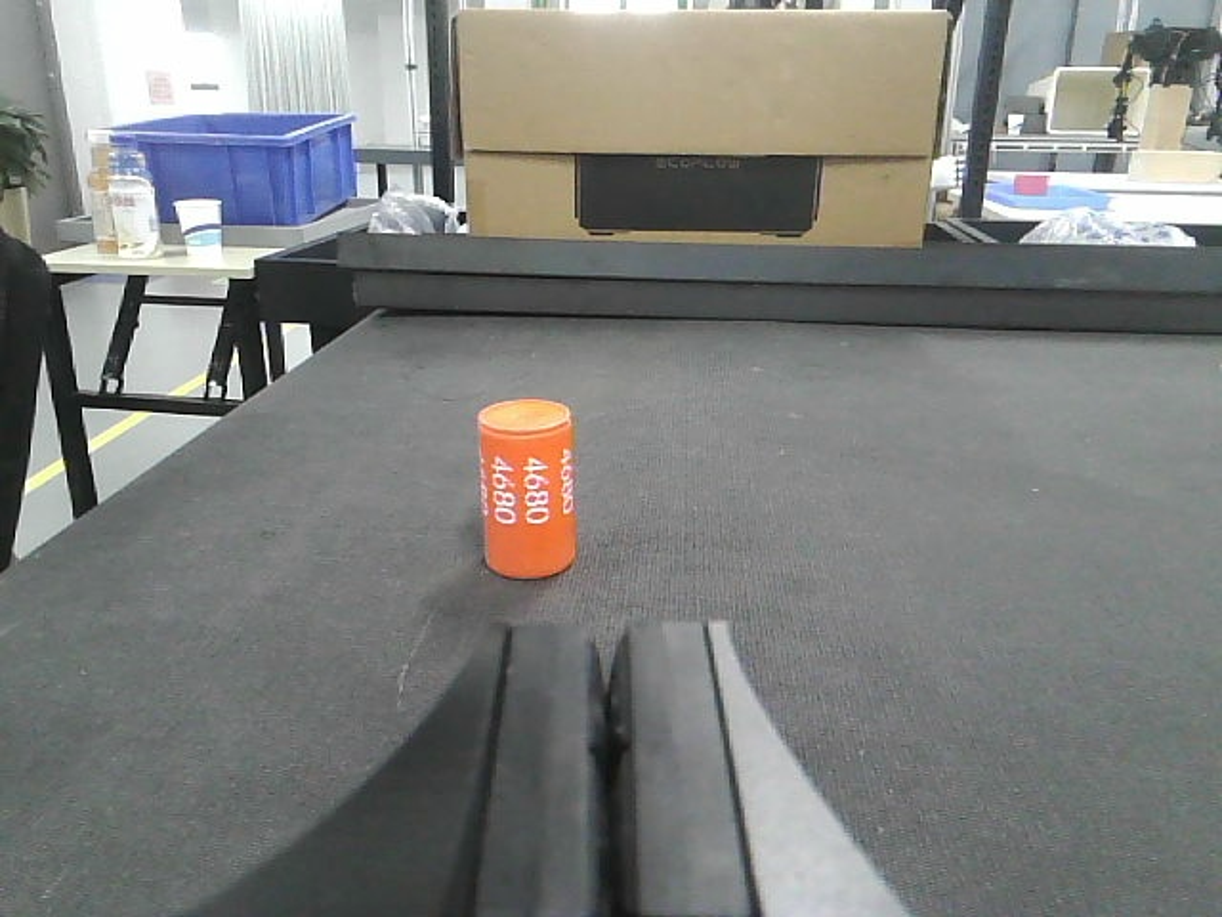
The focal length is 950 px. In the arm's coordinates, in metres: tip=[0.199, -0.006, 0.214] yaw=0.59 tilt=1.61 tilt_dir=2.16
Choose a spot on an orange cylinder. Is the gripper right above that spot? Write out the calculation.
Orange cylinder: pixel (526, 490)
Spot straight below the gripper: below the image
Error right in the image ~ -0.031 m
Error up in the image ~ 0.310 m
Image right, in the arm's axes = (cos(yaw), sin(yaw)) = (cos(0.59), sin(0.59)) = (0.831, 0.556)
Image up, in the arm's axes = (-sin(yaw), cos(yaw)) = (-0.556, 0.831)
Move = error right * image right + error up * image up = -0.031 * (0.831, 0.556) + 0.310 * (-0.556, 0.831) = (-0.198, 0.240) m
New position = tip + move = (0.199, -0.006) + (-0.198, 0.240) = (0.001, 0.234) m
Distance to move = sqrt((-0.198)**2 + 0.240**2) = 0.311 m
Lined up (within 0.02 m)? 0.311 >= 0.02, so no
